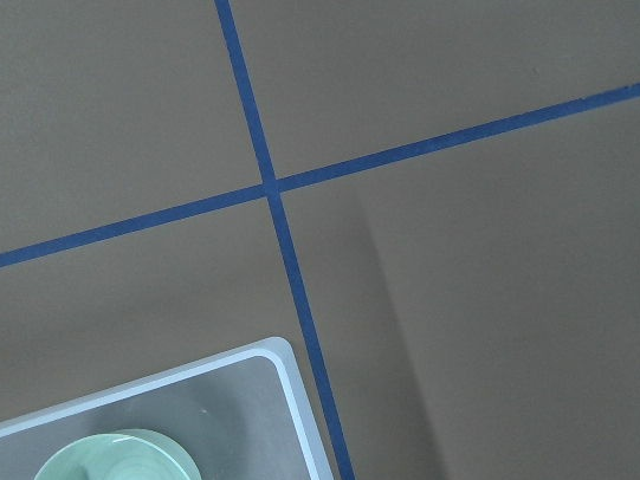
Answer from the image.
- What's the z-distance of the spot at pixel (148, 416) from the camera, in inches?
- 15.8 in
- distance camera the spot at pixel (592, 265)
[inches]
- 15.3 in
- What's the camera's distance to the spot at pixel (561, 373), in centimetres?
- 38.9 cm
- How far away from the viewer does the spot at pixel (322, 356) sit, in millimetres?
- 398 mm
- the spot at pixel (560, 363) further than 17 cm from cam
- yes
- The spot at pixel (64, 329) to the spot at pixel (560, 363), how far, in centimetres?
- 36.1 cm
